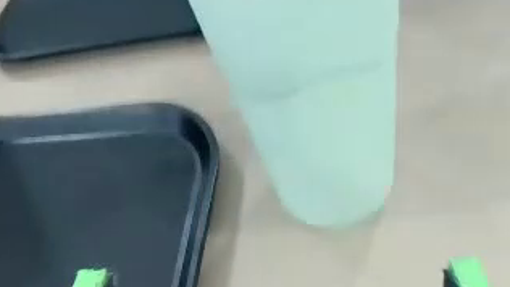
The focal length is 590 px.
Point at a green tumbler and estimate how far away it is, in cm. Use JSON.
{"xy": [305, 76], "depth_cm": 21.5}
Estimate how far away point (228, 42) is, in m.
0.209
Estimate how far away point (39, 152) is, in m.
0.384
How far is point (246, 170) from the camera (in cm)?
34.0
